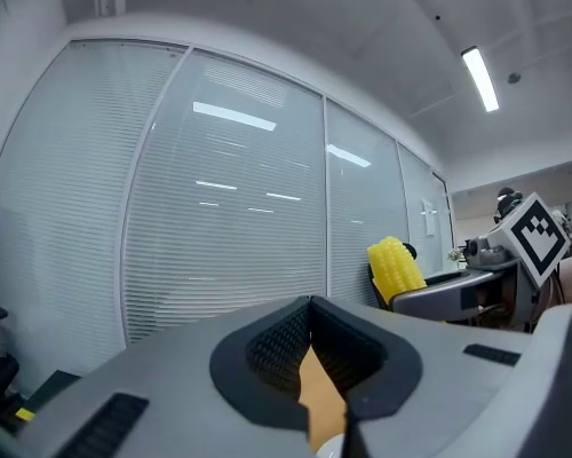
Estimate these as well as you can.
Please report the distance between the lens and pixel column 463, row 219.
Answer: 248.4 centimeters
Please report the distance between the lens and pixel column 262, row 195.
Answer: 90.5 centimeters
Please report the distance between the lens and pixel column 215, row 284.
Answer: 77.4 centimeters
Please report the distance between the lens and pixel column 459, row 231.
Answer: 256.9 centimeters
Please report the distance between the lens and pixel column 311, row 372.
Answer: 42.8 centimeters
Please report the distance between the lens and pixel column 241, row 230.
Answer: 84.6 centimeters
